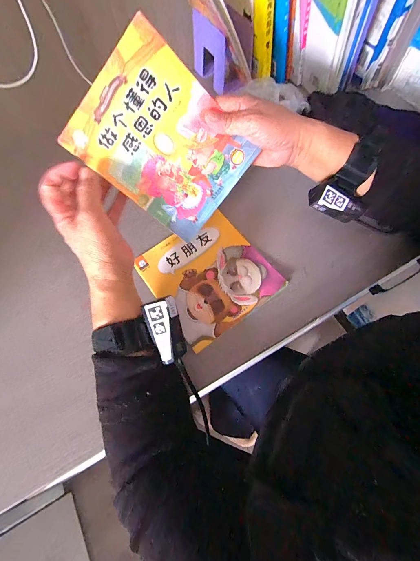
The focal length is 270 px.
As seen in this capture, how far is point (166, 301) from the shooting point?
0.924 feet

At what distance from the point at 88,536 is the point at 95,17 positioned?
1.42 m

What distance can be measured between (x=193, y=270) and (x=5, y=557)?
94.7 cm

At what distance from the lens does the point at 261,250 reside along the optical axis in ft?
1.31

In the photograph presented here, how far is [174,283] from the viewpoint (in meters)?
0.39

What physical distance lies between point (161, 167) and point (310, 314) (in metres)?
0.27

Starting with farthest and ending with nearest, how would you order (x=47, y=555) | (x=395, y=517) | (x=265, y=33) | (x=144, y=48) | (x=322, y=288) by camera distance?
(x=47, y=555) > (x=265, y=33) > (x=322, y=288) > (x=144, y=48) > (x=395, y=517)

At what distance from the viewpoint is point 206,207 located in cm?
35.6

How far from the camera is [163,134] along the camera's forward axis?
320 mm

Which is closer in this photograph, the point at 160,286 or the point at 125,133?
the point at 125,133

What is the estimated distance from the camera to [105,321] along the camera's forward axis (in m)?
0.28

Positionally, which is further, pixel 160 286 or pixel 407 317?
pixel 160 286

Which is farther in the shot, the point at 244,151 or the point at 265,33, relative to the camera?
the point at 265,33

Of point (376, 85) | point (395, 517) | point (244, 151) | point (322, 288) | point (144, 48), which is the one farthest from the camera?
point (376, 85)

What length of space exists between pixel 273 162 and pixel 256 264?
13.8 cm

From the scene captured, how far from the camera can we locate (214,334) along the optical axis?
351 mm

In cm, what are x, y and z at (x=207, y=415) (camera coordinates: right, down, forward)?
(-0.3, 13.5, 26.6)

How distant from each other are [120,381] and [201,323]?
0.13 m

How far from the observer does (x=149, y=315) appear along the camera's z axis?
28.1 cm

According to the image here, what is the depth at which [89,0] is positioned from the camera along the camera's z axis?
442mm

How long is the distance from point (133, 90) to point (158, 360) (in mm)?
298

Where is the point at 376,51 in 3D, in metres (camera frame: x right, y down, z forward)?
(0.288, -0.397, 0.461)

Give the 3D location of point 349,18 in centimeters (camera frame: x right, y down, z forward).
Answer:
(20.1, -37.7, 38.2)
